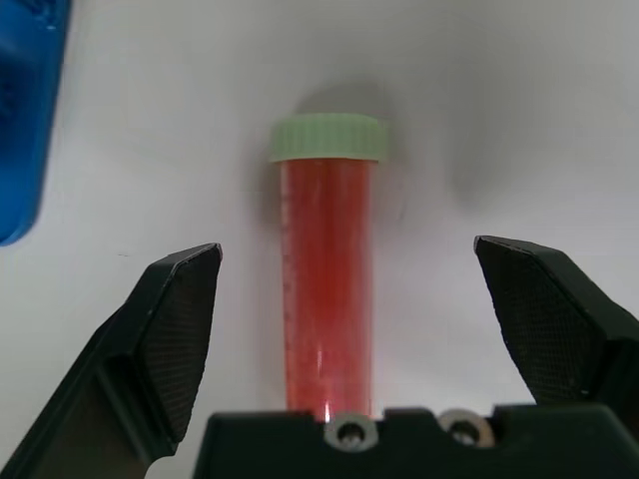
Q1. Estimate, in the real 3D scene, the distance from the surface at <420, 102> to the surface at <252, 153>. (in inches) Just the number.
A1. 2.2

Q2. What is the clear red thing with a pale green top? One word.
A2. Tube

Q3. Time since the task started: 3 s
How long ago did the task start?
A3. The task started 3 seconds ago.

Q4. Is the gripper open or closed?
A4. It is open.

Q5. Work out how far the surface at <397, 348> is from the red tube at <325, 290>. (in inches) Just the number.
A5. 1.4

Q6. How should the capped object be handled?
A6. Grip it gently around the middle of its body so it isn't crushed and the cap stays on.

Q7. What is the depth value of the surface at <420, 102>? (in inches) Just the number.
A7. 4.8

